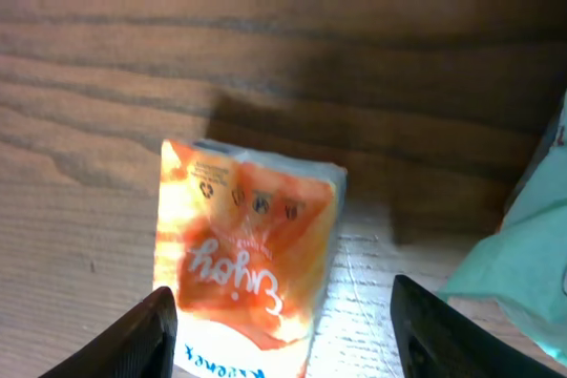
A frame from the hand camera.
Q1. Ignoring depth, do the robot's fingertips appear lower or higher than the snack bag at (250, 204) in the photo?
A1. lower

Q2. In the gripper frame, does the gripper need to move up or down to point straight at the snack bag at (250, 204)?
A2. up

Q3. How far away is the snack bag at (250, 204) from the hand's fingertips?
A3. 1.2 inches

